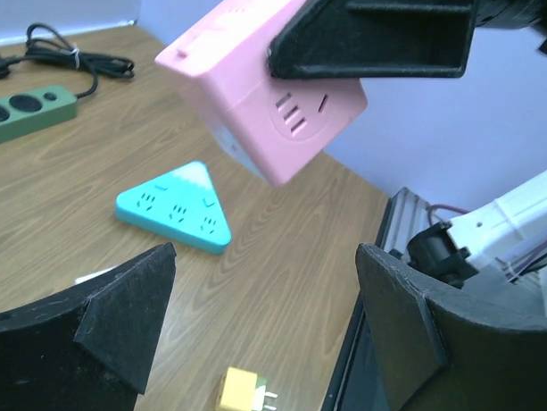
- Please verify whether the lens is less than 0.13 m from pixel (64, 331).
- yep
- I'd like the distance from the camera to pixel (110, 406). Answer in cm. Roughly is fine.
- 9 cm
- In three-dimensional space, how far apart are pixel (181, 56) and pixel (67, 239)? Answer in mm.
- 353 mm
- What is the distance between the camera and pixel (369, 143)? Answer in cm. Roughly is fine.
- 76 cm
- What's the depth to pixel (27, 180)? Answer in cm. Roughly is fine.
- 43 cm
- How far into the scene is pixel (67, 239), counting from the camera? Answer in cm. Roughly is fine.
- 40 cm
